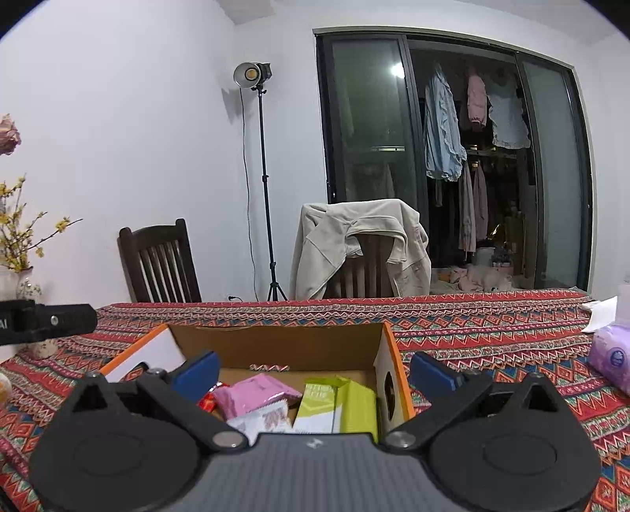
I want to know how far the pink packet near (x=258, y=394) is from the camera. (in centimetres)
Roughly 30.7 cm.
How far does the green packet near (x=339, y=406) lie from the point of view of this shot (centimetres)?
About 27.4 cm from the camera.
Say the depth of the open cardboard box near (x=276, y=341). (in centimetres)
Estimated at 38.6 cm.
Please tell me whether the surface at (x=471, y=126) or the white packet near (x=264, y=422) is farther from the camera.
Looks like the surface at (x=471, y=126).
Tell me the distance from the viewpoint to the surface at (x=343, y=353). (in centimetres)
Looks like 38.0 cm.
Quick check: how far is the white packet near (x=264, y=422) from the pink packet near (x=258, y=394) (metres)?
It's about 0.066 m.
